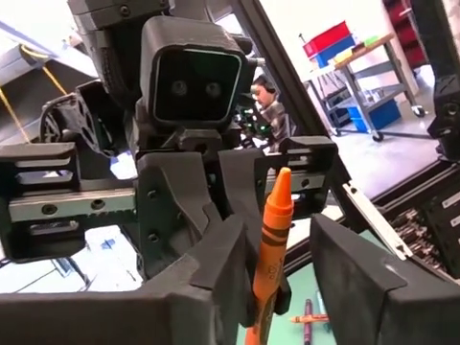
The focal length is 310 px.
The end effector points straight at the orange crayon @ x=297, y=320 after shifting 2in to the right and 12in down.
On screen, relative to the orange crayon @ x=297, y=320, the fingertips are higher.
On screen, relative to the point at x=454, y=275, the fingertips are higher.
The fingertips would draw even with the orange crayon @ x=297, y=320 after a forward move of 10in.
